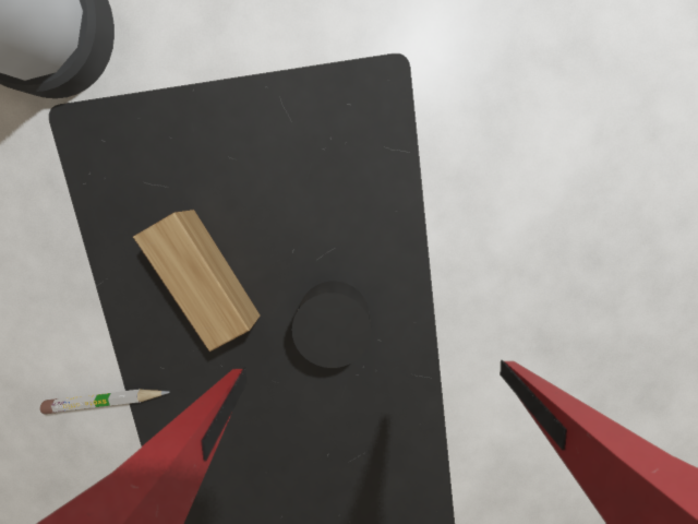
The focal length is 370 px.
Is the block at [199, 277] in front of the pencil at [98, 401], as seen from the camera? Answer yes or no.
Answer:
yes
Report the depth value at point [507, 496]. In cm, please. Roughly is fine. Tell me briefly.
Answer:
The camera sees point [507, 496] at a depth of 30 cm.
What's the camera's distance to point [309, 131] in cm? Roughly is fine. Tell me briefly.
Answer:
The depth of point [309, 131] is 24 cm.
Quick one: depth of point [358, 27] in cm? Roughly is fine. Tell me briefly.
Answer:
Point [358, 27] lies at roughly 23 cm from the camera.
